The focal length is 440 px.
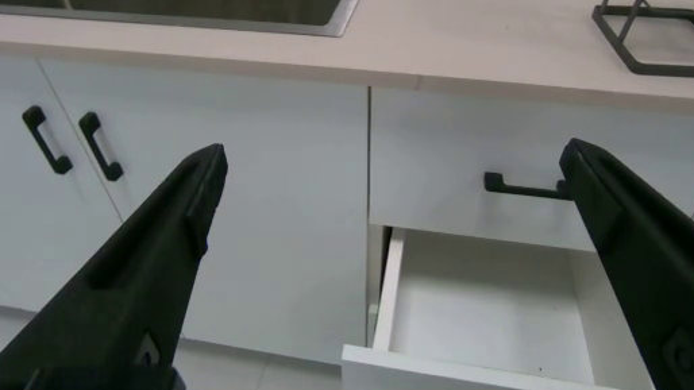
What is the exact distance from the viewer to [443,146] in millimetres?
476

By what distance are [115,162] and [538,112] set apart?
52.2cm

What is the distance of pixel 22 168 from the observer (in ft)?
2.109

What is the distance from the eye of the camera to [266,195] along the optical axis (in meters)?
0.580

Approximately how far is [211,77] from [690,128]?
19.02 inches

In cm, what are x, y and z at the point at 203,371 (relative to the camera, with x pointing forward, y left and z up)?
(96.4, 30.7, -37.8)

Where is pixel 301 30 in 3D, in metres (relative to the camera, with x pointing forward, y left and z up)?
(0.485, 0.050, 0.182)

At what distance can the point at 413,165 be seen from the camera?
50.1 cm

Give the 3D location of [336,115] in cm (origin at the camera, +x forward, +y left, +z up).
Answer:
(47.4, 1.1, 8.6)

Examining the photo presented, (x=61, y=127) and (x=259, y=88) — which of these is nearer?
(x=259, y=88)

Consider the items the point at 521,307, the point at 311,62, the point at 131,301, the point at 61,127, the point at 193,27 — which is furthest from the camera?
the point at 521,307

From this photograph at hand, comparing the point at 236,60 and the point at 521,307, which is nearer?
the point at 236,60

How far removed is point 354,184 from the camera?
0.538 metres

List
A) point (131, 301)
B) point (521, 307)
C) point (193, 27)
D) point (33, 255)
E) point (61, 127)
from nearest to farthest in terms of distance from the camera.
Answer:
point (131, 301)
point (193, 27)
point (61, 127)
point (521, 307)
point (33, 255)

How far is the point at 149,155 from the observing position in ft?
1.882

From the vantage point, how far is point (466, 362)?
0.621 m

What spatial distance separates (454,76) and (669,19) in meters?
0.312

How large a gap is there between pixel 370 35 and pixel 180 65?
20.0 cm

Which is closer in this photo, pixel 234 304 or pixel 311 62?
pixel 311 62

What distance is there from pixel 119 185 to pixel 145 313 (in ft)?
2.011

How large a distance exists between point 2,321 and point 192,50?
99.6 cm

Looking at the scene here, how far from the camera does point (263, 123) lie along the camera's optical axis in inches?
19.69

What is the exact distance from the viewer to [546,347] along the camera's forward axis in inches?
24.95
